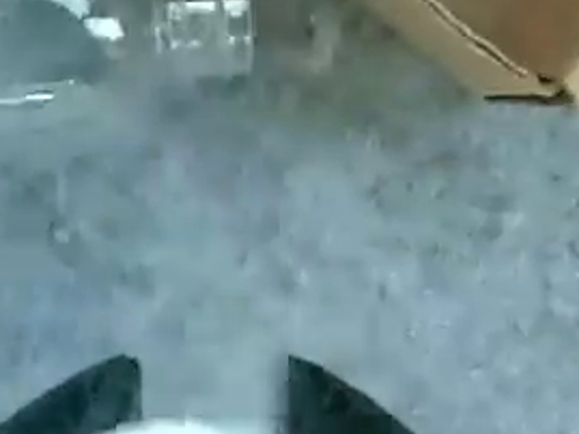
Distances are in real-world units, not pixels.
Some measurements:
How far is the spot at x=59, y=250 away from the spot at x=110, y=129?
2.6 cm.
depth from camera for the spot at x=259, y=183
19.3 cm.
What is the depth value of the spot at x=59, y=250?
18.9 cm.
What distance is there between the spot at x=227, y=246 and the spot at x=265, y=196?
1.3 cm.
